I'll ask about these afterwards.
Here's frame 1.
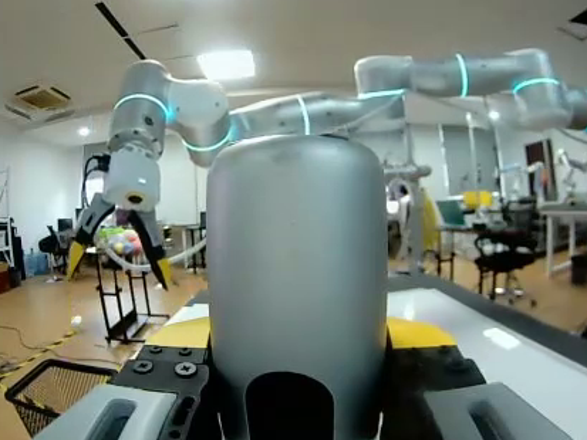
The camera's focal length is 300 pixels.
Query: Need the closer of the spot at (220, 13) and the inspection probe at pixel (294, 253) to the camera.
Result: The inspection probe at pixel (294, 253)
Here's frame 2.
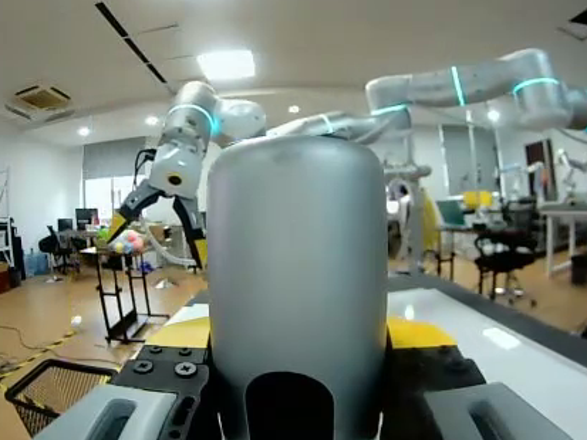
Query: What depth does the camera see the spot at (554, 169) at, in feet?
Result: 12.6 feet
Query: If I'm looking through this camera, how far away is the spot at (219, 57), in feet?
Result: 9.2 feet
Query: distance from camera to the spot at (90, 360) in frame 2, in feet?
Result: 5.3 feet
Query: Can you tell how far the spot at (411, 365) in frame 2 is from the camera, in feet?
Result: 0.2 feet
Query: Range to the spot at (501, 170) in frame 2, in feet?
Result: 13.3 feet
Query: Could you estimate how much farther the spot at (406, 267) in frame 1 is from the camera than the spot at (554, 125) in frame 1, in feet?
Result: 6.1 feet
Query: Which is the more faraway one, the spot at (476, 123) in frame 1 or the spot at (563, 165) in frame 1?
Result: The spot at (476, 123) in frame 1
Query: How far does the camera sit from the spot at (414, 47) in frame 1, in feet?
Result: 8.9 feet
